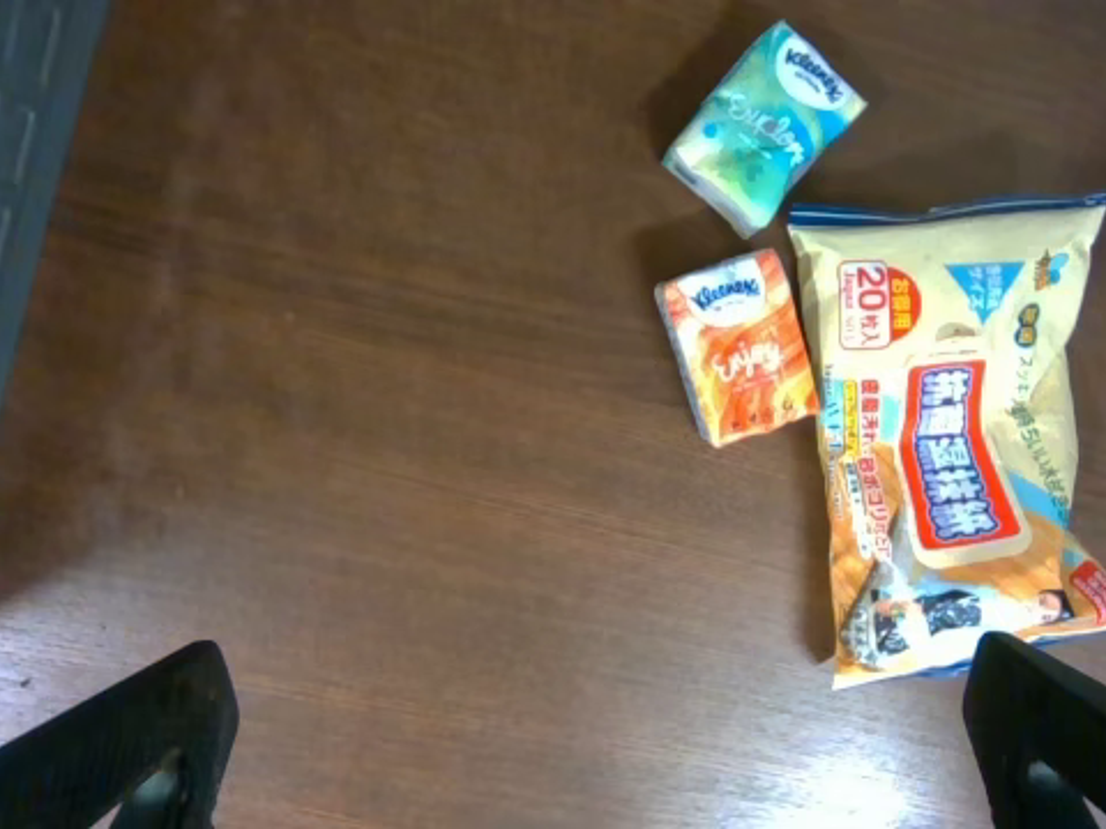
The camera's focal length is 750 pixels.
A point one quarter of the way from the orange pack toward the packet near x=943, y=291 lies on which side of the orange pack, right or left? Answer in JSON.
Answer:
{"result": "right"}
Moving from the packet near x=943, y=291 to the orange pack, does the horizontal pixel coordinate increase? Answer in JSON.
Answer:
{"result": "no"}
